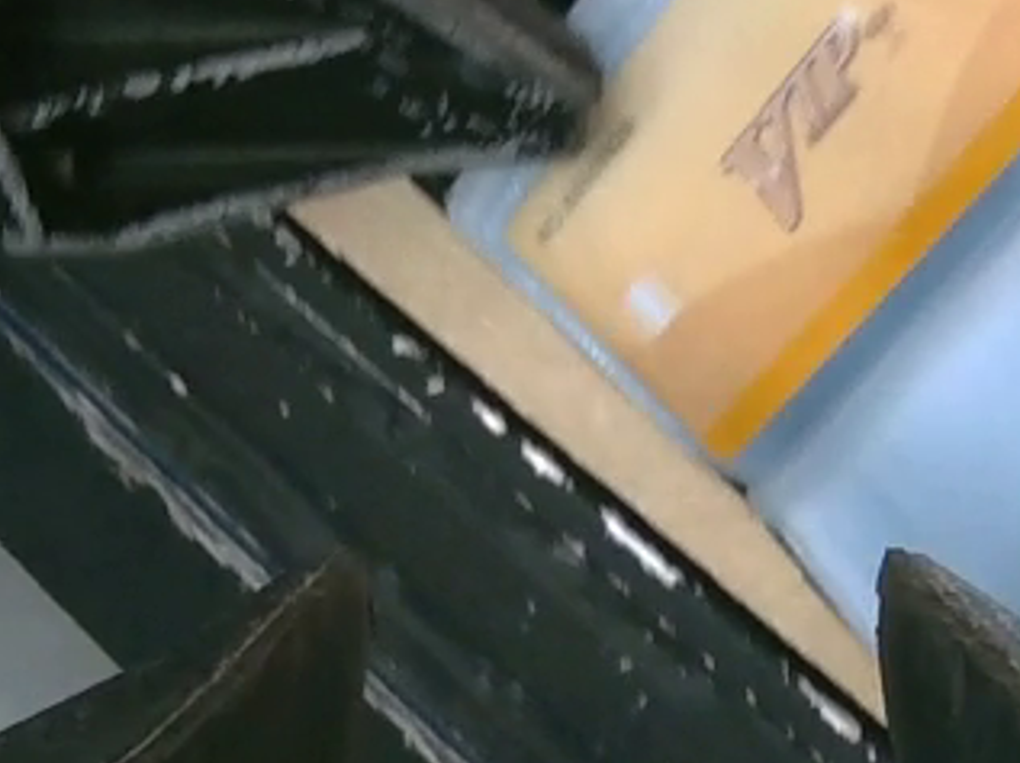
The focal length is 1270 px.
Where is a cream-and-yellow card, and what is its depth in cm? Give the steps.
Pixel: (873, 40)
Edge pixels: (670, 5), (929, 247)
Size in pixels = √((929 - 670)² + (247 - 5)²) = 354 px
Actual size ≈ 5.4 cm
Depth = focal length × actual size / size in pixels = 1270 × 5.4 / 354 = 19.4 cm
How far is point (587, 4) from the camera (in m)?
0.200
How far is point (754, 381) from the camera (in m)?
0.194
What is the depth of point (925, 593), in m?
0.130
